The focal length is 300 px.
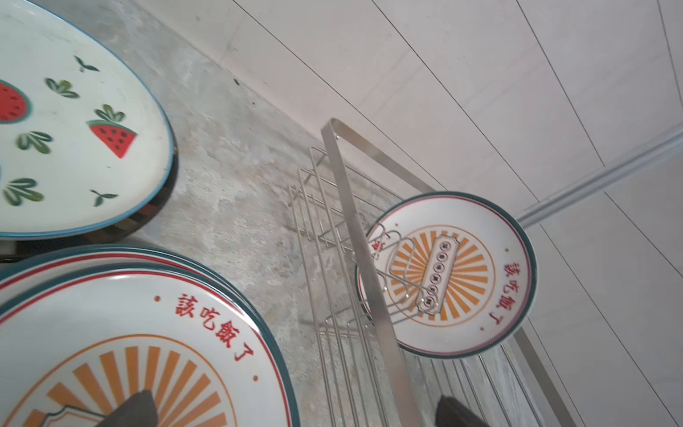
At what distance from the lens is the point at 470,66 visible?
57.2 centimetres

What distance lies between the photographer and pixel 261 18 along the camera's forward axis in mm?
452

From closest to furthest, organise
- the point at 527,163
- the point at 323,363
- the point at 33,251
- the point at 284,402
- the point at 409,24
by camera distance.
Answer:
the point at 33,251, the point at 284,402, the point at 323,363, the point at 409,24, the point at 527,163

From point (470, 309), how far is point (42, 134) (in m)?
0.395

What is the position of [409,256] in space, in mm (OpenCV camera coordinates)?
(78, 51, 376)

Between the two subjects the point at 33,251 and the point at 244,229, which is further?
the point at 244,229

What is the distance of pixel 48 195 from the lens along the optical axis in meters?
0.162

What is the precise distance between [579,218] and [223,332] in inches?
35.03

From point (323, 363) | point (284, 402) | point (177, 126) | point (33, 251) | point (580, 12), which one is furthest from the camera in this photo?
point (580, 12)

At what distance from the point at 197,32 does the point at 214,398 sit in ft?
1.567

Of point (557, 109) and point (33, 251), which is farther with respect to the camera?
point (557, 109)

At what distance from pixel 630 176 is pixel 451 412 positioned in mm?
911

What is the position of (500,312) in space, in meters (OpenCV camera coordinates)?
(0.150, 0.092, 0.312)

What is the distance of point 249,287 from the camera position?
0.266m

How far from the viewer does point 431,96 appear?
0.598 m

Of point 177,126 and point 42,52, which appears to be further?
point 177,126

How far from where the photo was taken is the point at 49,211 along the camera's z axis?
0.517 ft

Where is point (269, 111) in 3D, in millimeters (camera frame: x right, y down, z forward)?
(-121, -152, 481)

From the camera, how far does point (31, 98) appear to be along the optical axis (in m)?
0.187

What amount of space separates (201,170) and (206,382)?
20.2 cm

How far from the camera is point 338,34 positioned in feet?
1.618

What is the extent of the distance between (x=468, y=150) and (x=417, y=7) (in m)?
0.311

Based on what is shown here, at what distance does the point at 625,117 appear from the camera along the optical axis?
2.323 feet
